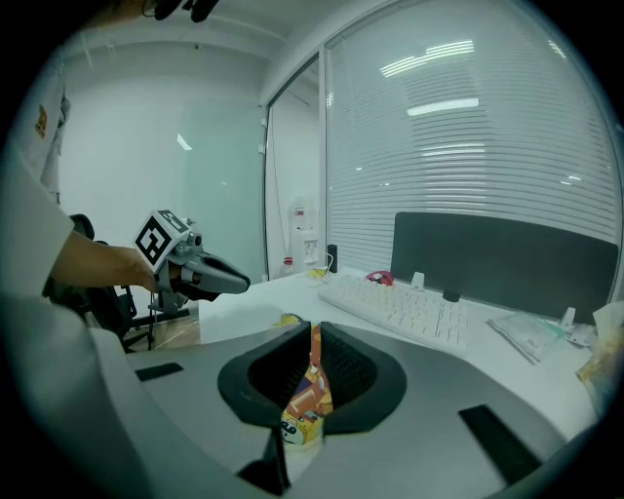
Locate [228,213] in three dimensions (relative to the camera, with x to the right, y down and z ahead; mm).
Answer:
(-860, -358, 1330)

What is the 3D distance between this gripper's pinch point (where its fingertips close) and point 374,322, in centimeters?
24.7

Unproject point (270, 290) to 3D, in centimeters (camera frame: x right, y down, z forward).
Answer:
(-14.3, 13.6, 46.0)

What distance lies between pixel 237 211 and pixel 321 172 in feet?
3.374

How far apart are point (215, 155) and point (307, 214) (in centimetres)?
130.3

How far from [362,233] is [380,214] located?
11.9 cm

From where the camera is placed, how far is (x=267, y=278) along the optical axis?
5.509 feet

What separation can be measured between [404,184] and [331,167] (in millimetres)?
391

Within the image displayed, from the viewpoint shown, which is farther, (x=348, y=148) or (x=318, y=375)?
(x=348, y=148)

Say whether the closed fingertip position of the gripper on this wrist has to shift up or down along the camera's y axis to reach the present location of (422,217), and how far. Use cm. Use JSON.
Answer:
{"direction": "up", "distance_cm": 15.4}

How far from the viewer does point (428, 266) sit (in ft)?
1.318

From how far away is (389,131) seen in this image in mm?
466

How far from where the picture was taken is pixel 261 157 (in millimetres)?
1356

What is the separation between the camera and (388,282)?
0.442 meters

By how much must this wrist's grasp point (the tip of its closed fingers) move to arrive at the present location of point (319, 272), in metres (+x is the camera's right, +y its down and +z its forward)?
(0.027, 0.042, 0.499)

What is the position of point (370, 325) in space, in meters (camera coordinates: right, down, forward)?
(0.123, 0.164, 0.287)

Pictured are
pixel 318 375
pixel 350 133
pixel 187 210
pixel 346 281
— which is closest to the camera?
pixel 318 375

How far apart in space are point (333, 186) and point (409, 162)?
378mm

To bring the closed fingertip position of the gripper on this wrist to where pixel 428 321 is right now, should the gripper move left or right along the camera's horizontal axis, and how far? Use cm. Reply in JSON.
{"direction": "right", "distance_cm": 24.0}

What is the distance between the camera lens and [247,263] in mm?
1537

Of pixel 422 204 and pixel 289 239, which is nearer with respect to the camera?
pixel 422 204

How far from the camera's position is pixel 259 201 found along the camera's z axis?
1.464 m

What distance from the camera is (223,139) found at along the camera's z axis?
1.124 meters

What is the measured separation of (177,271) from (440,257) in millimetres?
623

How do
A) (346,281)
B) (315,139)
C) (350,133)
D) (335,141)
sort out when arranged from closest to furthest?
(346,281) < (350,133) < (335,141) < (315,139)

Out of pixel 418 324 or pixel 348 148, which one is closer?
pixel 418 324

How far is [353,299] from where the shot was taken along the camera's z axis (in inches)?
13.66
